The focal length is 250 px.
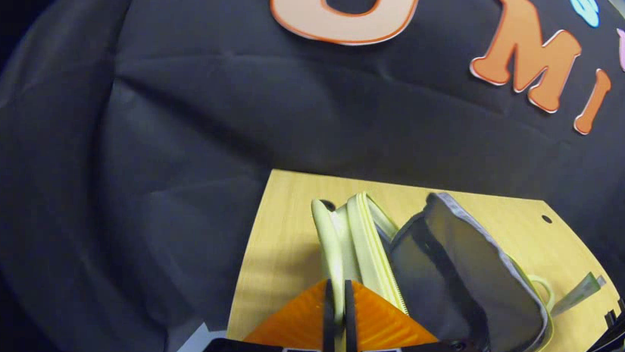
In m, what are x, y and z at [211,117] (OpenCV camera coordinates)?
(-0.231, -0.148, 0.504)

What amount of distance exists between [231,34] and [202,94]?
0.158 m

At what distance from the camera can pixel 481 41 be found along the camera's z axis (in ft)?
1.148

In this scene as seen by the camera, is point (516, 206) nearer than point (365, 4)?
No

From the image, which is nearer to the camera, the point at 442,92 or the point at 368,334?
the point at 368,334

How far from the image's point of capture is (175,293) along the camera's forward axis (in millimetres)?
654

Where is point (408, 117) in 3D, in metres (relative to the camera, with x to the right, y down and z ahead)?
(0.216, -0.152, 0.507)

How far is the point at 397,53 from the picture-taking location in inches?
15.96

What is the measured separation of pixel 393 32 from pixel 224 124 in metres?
0.421

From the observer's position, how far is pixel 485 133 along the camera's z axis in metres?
0.512

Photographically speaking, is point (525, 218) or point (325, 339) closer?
point (325, 339)

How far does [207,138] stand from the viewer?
0.535 m

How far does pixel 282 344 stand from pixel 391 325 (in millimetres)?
46

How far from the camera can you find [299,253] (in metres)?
0.397

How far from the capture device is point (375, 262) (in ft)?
0.484

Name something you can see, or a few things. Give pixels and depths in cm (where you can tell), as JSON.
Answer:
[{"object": "table", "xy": [279, 242], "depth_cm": 41.6}, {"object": "small tube", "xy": [579, 290]}]

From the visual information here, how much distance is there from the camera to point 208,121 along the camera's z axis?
0.509 metres

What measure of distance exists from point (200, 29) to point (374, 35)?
1.142 ft
